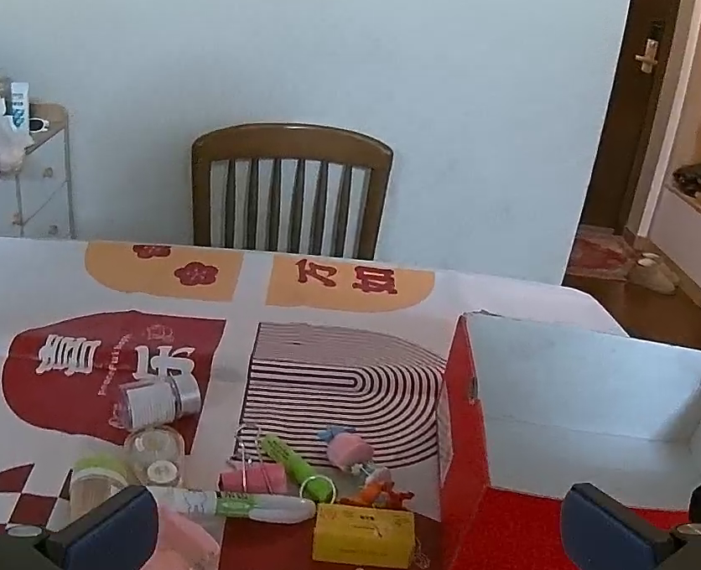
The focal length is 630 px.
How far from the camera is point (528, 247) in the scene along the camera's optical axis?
1602 mm

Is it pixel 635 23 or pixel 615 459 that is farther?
pixel 635 23

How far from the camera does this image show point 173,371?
59.3 centimetres

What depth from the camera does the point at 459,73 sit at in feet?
4.525

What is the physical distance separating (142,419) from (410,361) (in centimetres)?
29.0

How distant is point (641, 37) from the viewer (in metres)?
2.836

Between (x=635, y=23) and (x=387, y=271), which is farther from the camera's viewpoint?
(x=635, y=23)

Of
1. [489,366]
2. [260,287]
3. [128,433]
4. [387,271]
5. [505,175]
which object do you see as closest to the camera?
[128,433]

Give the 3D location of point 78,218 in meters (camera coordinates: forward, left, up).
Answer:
(1.472, 0.681, 0.177)

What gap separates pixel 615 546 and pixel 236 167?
1397mm

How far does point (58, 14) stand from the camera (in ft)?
4.056

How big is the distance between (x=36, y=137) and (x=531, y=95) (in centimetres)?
111.9

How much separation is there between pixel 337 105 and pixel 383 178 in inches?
7.91

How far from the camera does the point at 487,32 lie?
52.63 inches

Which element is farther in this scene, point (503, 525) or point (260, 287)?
point (260, 287)

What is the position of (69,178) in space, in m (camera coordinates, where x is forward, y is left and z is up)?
(1.413, 0.683, 0.269)

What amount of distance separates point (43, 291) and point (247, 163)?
78.7 centimetres

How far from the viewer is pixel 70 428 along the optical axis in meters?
0.501

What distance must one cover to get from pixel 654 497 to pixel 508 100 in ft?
3.649

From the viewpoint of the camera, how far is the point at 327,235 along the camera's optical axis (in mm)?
1533

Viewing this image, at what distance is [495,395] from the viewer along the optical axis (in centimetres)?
56.8

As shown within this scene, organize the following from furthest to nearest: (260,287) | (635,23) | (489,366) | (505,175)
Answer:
(635,23)
(505,175)
(260,287)
(489,366)

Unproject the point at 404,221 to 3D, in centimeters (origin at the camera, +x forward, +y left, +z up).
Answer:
(154.1, -13.2, 15.7)
